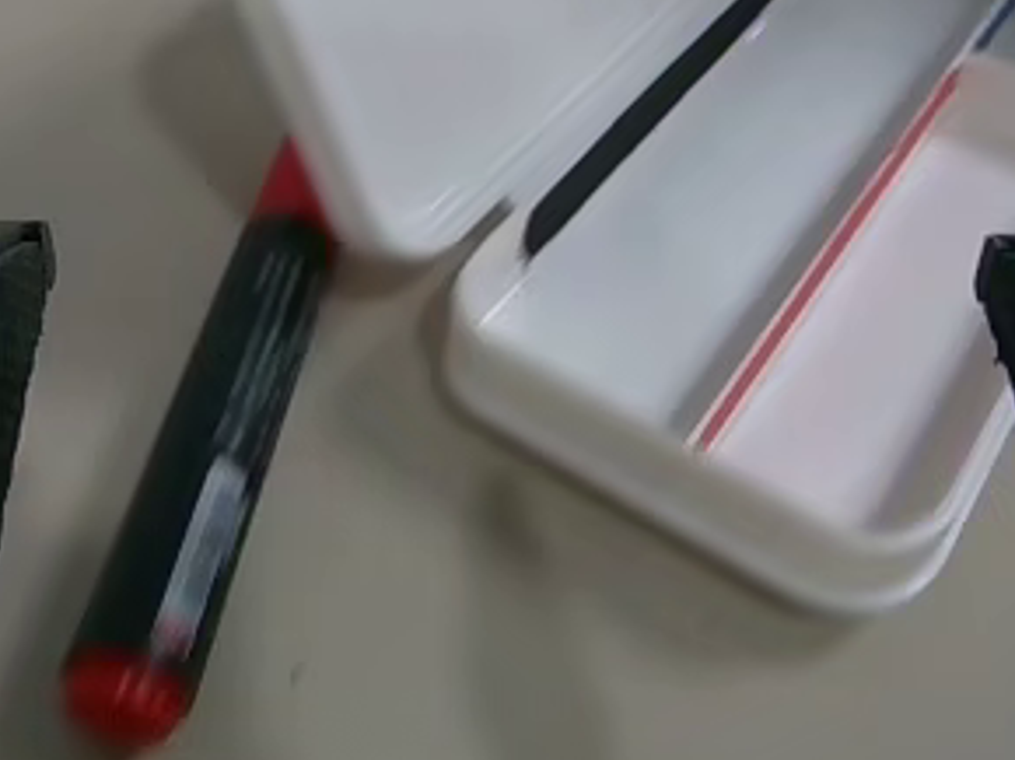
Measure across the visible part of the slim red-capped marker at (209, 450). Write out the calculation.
Physical span ≈ 1.6 cm
Endpoints: (164, 432), (264, 472)
Span in the image = √((264 − 164)² + (472 − 432)²) = 108 px
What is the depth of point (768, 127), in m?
0.28
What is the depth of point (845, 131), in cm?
28.6
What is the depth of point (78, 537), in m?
0.21
